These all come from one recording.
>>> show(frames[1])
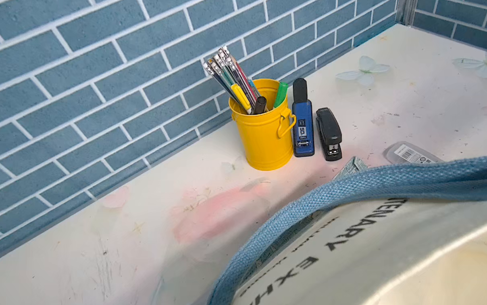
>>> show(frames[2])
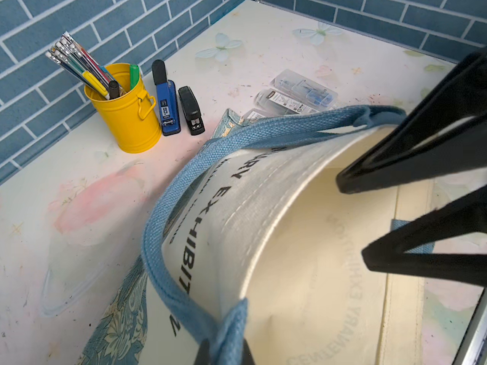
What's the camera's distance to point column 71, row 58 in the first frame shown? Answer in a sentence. By my estimate, point column 71, row 58 in the first frame shown is 0.453m from the camera.
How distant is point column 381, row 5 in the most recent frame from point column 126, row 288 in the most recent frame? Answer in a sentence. The real-world distance between point column 126, row 288 in the most recent frame and point column 381, row 5 in the most recent frame is approximately 0.767m.
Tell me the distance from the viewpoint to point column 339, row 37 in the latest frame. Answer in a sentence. Relative to the camera, point column 339, row 37 in the latest frame sits at a depth of 0.659m.
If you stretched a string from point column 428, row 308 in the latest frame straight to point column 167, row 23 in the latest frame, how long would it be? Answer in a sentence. The distance from point column 428, row 308 in the latest frame to point column 167, row 23 in the latest frame is 0.716m.
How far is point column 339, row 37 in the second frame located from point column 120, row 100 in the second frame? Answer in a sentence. The distance of point column 339, row 37 in the second frame from point column 120, row 100 in the second frame is about 0.539m.
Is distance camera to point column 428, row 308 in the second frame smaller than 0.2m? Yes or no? No.
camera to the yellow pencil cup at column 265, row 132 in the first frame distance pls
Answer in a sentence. The image puts the yellow pencil cup at column 265, row 132 in the first frame at a depth of 0.438m.
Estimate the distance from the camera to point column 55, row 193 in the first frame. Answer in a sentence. The camera depth at point column 55, row 193 in the first frame is 0.535m.
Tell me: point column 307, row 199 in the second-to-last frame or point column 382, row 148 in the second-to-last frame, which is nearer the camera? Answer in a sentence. Between point column 307, row 199 in the second-to-last frame and point column 382, row 148 in the second-to-last frame, the one more in the foreground is point column 307, row 199 in the second-to-last frame.
